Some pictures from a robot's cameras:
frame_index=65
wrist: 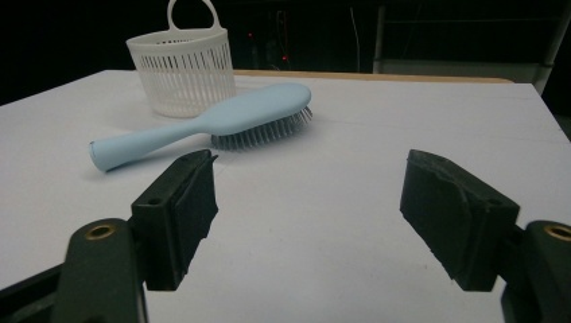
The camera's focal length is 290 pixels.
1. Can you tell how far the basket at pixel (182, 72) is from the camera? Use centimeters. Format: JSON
{"value_cm": 34.2}
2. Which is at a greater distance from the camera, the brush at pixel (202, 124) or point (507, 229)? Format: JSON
{"value": "brush at pixel (202, 124)"}
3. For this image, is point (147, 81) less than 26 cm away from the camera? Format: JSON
{"value": false}
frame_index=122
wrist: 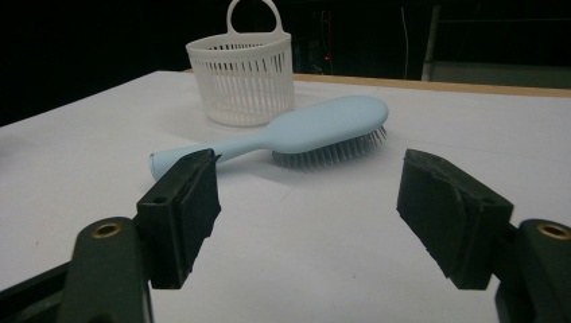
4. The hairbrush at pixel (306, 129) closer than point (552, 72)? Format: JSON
{"value": true}
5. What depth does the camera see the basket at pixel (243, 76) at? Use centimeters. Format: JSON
{"value_cm": 32.1}
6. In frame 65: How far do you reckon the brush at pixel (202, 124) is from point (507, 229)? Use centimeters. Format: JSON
{"value_cm": 26.0}
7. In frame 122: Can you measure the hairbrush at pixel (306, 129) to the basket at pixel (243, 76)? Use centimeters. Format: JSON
{"value_cm": 11.3}
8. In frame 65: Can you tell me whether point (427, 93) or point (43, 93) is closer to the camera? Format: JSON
{"value": "point (427, 93)"}
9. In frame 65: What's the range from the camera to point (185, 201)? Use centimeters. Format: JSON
{"value_cm": 7.5}
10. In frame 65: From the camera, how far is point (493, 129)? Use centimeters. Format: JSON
{"value_cm": 28.0}
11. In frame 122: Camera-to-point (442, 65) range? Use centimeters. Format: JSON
{"value_cm": 151.4}
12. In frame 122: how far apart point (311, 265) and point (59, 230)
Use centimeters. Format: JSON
{"value_cm": 20.6}
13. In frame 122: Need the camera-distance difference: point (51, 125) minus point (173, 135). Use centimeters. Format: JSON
{"value_cm": 7.4}
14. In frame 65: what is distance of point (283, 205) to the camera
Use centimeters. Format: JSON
{"value_cm": 22.1}
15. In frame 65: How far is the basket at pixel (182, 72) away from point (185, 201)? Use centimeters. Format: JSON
{"value_cm": 30.6}
